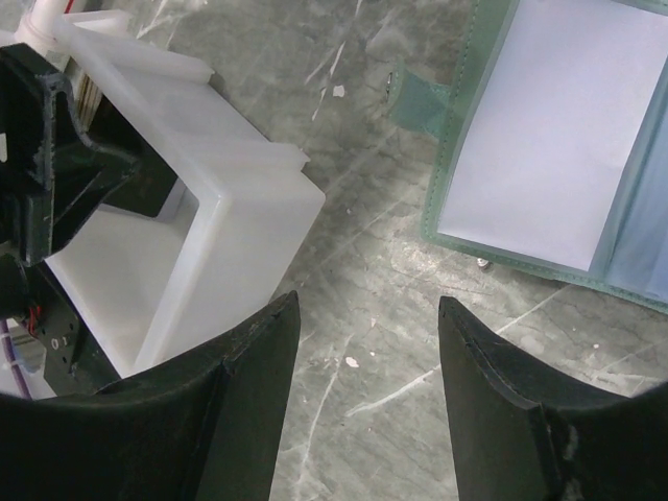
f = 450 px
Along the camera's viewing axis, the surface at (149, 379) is 3.2 in out.
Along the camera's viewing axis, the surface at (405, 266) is 8.7 in out.
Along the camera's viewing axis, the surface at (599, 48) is 5.8 in out.
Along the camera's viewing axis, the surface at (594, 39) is 5.8 in out.
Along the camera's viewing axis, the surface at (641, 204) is 5.9 in out.
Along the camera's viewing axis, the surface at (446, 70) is 7.6 in out.
